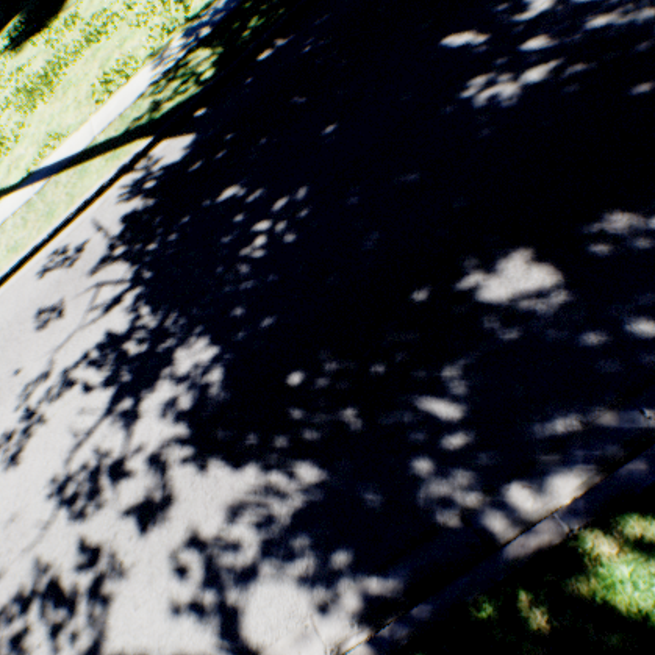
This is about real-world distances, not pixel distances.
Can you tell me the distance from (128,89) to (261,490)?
33.5 feet

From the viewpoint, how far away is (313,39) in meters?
8.30

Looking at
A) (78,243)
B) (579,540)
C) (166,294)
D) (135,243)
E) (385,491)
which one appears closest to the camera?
(579,540)

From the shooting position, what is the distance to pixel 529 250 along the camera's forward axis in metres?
4.26

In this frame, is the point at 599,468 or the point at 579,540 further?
the point at 599,468

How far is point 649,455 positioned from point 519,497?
0.81 metres

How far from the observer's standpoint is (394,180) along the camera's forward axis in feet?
18.2

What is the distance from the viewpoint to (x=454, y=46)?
6.30m

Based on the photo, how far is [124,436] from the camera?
556 cm

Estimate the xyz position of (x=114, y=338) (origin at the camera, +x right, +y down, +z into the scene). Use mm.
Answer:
(-2840, 182, 6683)

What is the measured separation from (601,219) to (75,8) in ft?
70.9

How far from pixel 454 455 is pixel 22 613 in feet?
15.5

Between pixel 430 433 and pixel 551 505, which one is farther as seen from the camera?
pixel 430 433

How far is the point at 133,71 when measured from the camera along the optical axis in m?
12.0

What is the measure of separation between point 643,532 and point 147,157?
9189mm

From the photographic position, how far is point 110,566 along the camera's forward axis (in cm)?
467

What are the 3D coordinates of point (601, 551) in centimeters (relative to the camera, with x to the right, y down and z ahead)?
(159, 131, 280)

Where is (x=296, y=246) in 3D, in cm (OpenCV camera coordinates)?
(-36, -89, 581)

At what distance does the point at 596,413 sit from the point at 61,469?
5.66 m

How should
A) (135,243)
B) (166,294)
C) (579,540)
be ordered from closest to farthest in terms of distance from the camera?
1. (579,540)
2. (166,294)
3. (135,243)

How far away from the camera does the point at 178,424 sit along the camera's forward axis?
17.2 feet

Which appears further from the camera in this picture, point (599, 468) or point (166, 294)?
point (166, 294)

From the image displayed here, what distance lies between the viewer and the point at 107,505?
5123 mm
